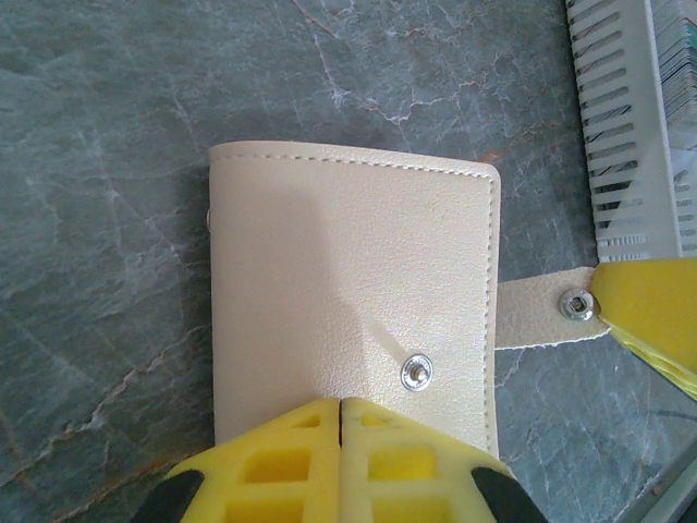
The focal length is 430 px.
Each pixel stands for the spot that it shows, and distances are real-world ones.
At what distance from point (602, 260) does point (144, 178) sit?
0.238 meters

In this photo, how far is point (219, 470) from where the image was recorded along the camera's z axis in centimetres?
6.4

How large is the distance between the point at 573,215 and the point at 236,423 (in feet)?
0.687

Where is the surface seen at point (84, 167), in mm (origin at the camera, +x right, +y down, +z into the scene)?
(-55, -20, 90)

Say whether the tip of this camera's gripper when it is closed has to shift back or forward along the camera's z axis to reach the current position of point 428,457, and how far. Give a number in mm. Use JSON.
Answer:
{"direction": "back", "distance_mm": 25}

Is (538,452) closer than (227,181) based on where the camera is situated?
No

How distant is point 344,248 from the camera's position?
0.096 m

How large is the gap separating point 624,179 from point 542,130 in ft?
0.168

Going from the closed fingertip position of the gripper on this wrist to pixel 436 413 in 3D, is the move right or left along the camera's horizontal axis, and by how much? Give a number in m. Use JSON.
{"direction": "right", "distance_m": 0.022}

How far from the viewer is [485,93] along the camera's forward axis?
186 mm

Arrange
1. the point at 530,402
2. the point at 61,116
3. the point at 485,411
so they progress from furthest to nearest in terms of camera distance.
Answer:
the point at 530,402, the point at 485,411, the point at 61,116

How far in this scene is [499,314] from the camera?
137 millimetres

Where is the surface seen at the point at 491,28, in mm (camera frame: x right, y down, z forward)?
(68, -107, 194)

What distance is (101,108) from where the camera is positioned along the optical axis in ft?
0.304

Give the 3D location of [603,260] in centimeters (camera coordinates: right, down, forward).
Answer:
(14.5, -0.1, 23.7)

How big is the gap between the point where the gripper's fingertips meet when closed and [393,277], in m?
0.034

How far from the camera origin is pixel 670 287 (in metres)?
0.115

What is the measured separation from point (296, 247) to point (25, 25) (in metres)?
0.070

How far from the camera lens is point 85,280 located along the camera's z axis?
0.088 m

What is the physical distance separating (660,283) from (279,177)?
10.7 cm

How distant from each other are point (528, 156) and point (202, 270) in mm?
168

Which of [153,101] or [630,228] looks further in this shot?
[630,228]

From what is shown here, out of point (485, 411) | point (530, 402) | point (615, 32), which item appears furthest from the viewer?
point (615, 32)

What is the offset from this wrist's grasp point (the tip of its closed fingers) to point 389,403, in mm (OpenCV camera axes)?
(10, -2, 7)

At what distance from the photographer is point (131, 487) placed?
90mm

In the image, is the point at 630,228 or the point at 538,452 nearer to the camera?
the point at 538,452

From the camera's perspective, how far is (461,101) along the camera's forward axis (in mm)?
174
